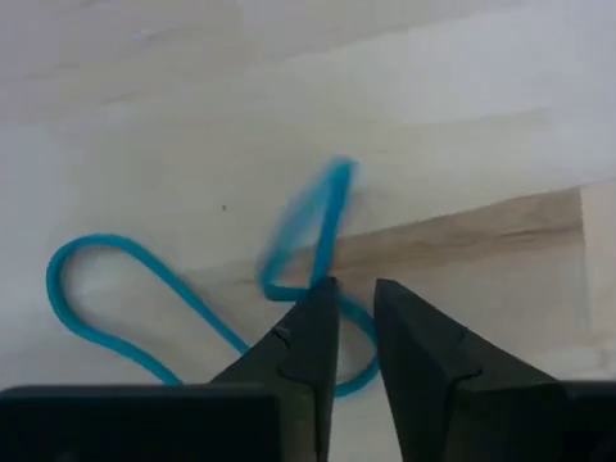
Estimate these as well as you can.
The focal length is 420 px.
Question: Does pixel x=311, y=84 appear closer to the camera than pixel x=443, y=375 in this picture?
[A] No
[B] Yes
Answer: [A]

Question: how far between pixel x=131, y=266 and pixel x=579, y=184
[A] 9.1 inches
[B] 4.4 inches
Answer: [B]

Question: What's the depth to pixel x=63, y=26?
[A] 3.7 inches
[B] 5.6 inches
Answer: [A]

Question: Between pixel x=311, y=84 and pixel x=63, y=26, how far is it?
[A] 4.1 inches
[B] 7.6 inches
[C] 2.2 inches
[D] 1.2 inches
Answer: [C]

Question: Depth of pixel x=596, y=49 from the viewer?
[A] 1.7 inches
[B] 0.4 inches
[C] 3.5 inches
[D] 0.9 inches
Answer: [C]

